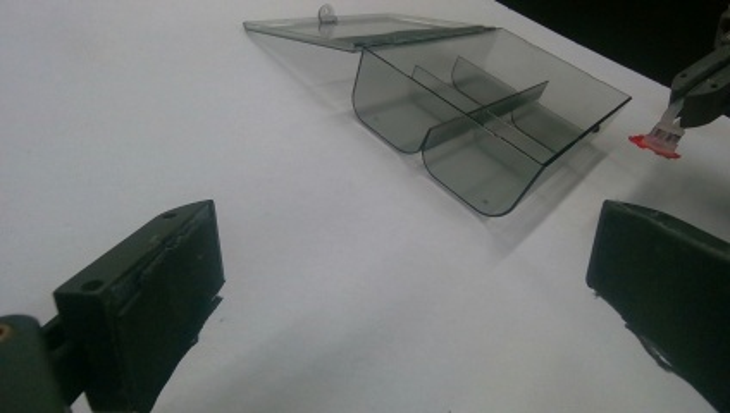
what is distance between the spot at pixel column 565, row 224 and the spot at pixel column 458, row 269
Answer in millimeters. Reply in plain English.
Answer: The distance of the spot at pixel column 565, row 224 from the spot at pixel column 458, row 269 is about 92 mm.
ok so the spot at pixel column 565, row 224 and the spot at pixel column 500, row 360, which one is further away from the camera in this shot
Reply in plain English.
Answer: For the spot at pixel column 565, row 224 versus the spot at pixel column 500, row 360, the deeper object is the spot at pixel column 565, row 224.
Compute the norm of the vector from the spot at pixel column 484, row 61 to the spot at pixel column 500, row 360. Answer in millimeters. Reply in plain English.
Answer: As the crow flies, the spot at pixel column 484, row 61 to the spot at pixel column 500, row 360 is 277 mm.
How far is the spot at pixel column 250, row 110 from where the picture was taken, in millimeters? Reply in plain English.
Answer: In camera coordinates, the spot at pixel column 250, row 110 has a depth of 222 mm.
Would you say the spot at pixel column 367, row 195 or the spot at pixel column 362, row 277 is farther from the camera? Reply in plain English.
Answer: Of the spot at pixel column 367, row 195 and the spot at pixel column 362, row 277, the more distant from the viewpoint is the spot at pixel column 367, row 195.
Who's farther from the camera here, the spot at pixel column 458, row 269 or the spot at pixel column 484, row 61? Reply in plain English.
Answer: Looking at the spot at pixel column 458, row 269 and the spot at pixel column 484, row 61, the one further back is the spot at pixel column 484, row 61.
How far off is the spot at pixel column 362, row 277 from the spot at pixel column 367, row 195, in millimeters? Reply in plain English.
Answer: Between the spot at pixel column 367, row 195 and the spot at pixel column 362, row 277, the distance is 52 mm.
